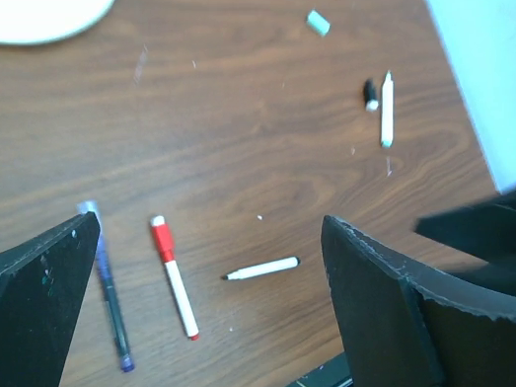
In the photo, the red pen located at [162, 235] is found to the left of the gripper.
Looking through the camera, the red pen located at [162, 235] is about 13 inches away.
